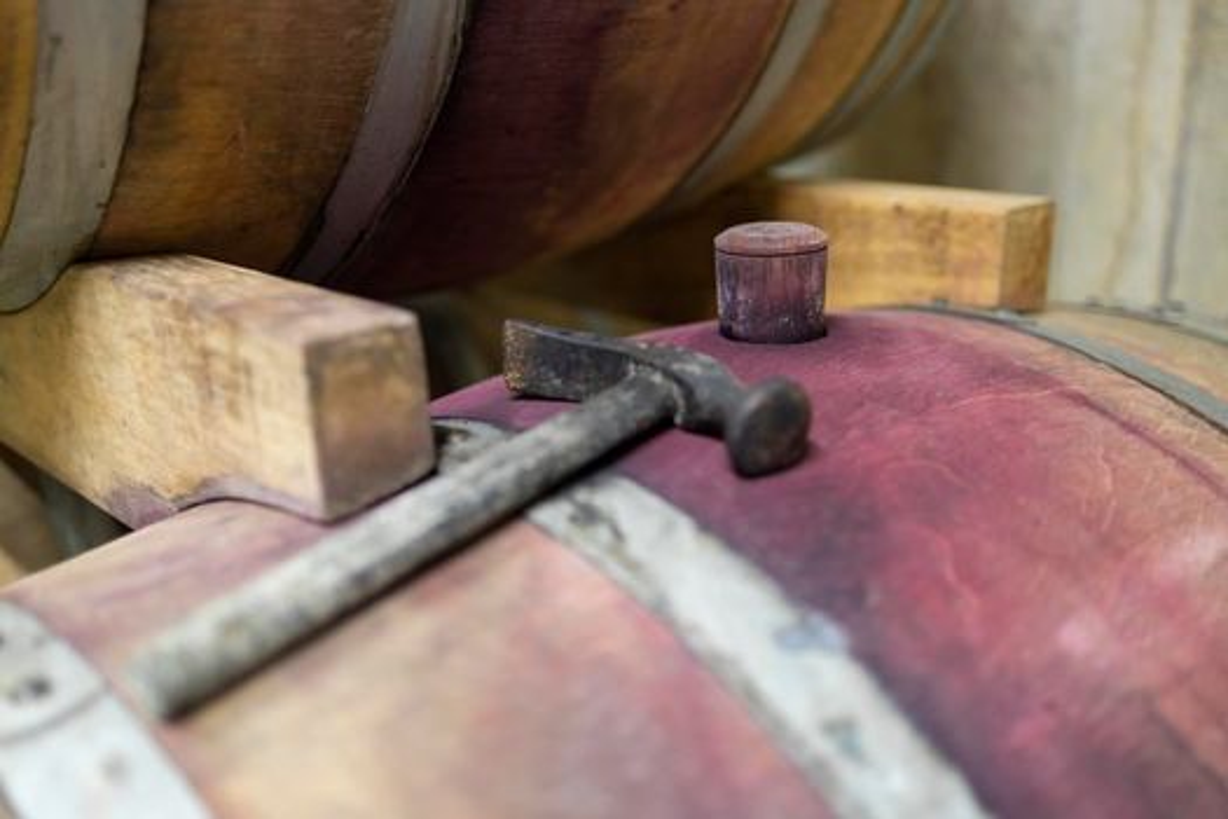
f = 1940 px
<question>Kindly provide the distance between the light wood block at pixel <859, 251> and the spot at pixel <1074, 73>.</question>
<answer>276 millimetres.</answer>
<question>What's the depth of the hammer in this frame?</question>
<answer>664 millimetres.</answer>
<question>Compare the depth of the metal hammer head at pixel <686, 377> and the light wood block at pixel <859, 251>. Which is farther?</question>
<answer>The light wood block.</answer>
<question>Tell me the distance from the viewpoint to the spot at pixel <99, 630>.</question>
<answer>656 millimetres.</answer>
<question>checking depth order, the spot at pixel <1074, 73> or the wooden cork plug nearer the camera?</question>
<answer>The wooden cork plug.</answer>
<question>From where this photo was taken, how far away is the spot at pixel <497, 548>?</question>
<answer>669 millimetres.</answer>
